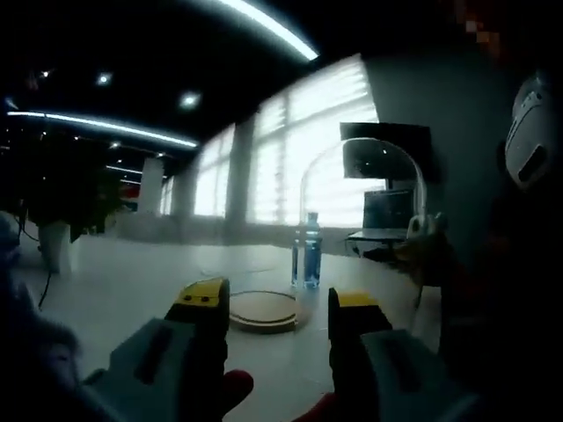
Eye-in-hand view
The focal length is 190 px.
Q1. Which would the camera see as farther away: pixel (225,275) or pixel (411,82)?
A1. pixel (411,82)

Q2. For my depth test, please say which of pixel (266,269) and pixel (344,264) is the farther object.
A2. pixel (344,264)

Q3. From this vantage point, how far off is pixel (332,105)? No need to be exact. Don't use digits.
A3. one hundred seventy-five centimetres

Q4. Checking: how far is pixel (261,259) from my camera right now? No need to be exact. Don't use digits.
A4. eighty-eight centimetres

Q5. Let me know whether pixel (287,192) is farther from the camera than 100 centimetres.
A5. yes

